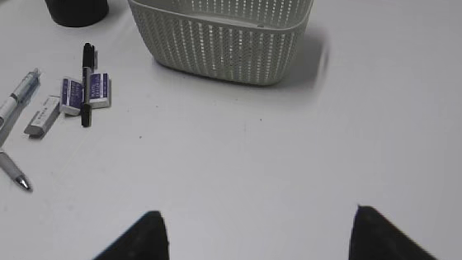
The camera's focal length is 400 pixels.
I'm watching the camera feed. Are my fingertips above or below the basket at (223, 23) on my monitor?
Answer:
below
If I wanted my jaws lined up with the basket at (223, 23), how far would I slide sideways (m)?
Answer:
0.033 m to the left
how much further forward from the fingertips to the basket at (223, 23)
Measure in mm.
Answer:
336 mm
